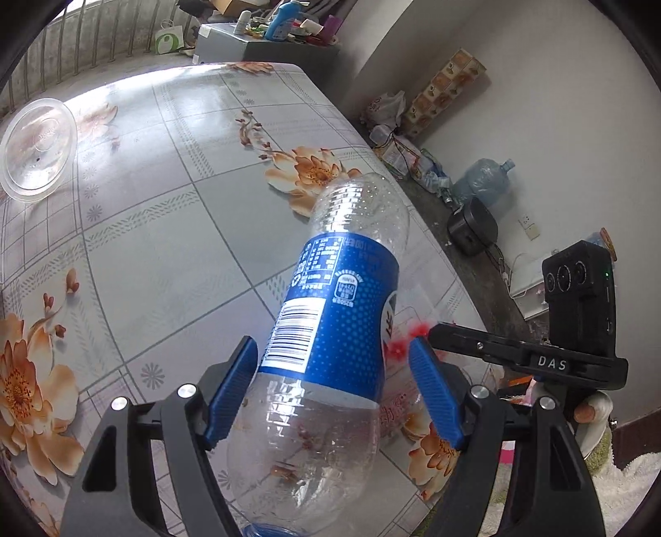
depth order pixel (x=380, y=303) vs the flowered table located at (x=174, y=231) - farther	The flowered table located at (x=174, y=231).
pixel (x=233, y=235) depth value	16.8 centimetres.
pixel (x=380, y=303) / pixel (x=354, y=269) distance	2.0 centimetres.
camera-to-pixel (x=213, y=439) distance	5.9 centimetres.
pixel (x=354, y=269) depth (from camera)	11.9 centimetres.
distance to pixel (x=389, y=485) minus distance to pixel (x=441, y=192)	-115.1 centimetres.
